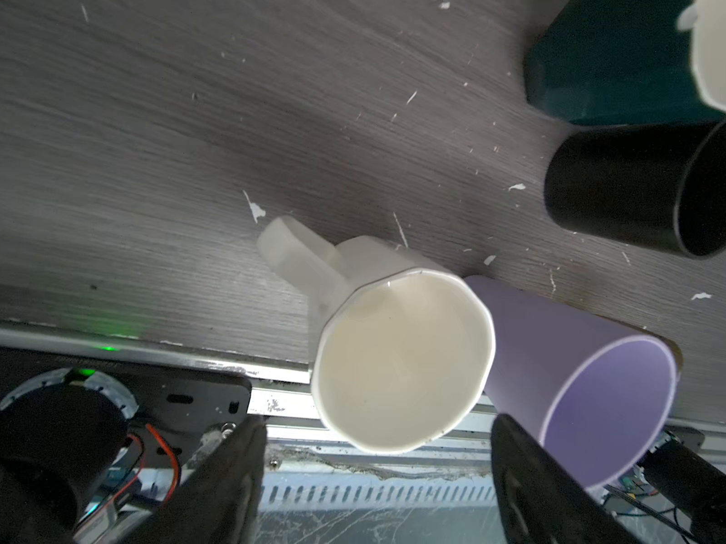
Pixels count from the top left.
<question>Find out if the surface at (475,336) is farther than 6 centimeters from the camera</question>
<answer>Yes</answer>
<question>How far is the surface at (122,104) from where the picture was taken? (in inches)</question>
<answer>6.3 inches</answer>
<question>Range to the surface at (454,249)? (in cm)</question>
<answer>24.1 centimeters</answer>
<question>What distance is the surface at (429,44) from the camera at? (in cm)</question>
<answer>19.2 centimeters</answer>
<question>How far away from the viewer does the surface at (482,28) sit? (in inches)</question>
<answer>7.8 inches</answer>
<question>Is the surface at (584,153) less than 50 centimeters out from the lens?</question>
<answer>Yes</answer>
